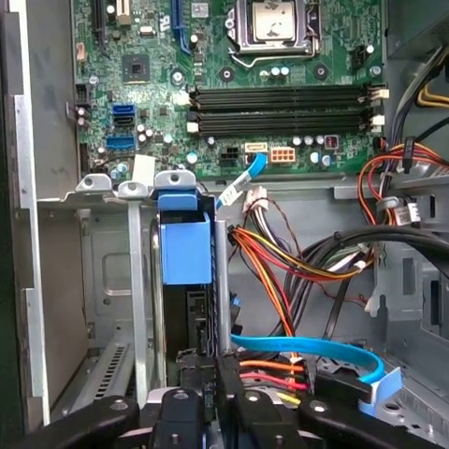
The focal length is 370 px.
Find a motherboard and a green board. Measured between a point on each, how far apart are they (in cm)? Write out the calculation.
Motherboard: pixel (196, 84), depth ≈ 30.0 cm
Green board: pixel (350, 22), depth ≈ 29.9 cm
Difference across the image ≈ 13.6 cm
Depth difference = 30.0 - 29.9 = 0.1 cm
Total distance = √(difference across the image² + depth difference²) = √(13.6² + 0.1²) = 13.6 cm
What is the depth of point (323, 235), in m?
0.32
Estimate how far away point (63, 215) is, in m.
0.27
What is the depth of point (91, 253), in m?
0.32
